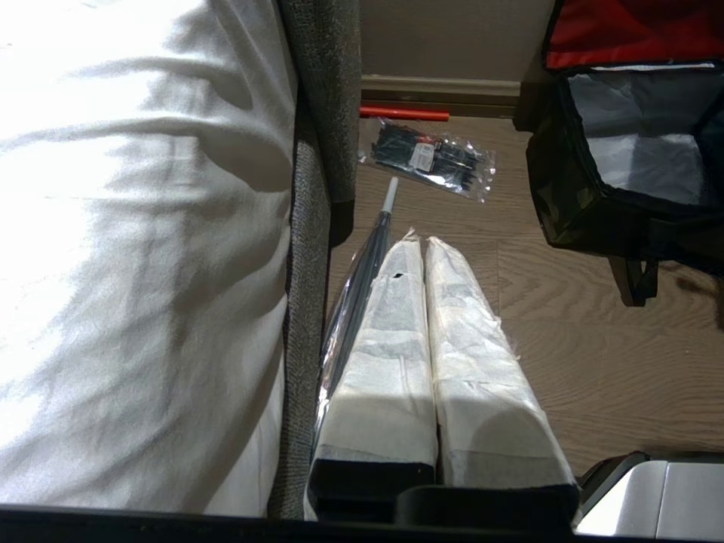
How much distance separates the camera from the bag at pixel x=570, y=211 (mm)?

About 712 mm.

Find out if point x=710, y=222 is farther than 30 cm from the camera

Yes.

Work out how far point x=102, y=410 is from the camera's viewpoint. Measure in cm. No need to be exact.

About 18 cm.

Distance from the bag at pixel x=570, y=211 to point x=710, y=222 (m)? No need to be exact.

About 0.18 m.

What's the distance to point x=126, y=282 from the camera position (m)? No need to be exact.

About 0.20 m.

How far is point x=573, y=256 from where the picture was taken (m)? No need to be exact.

About 0.78 m.

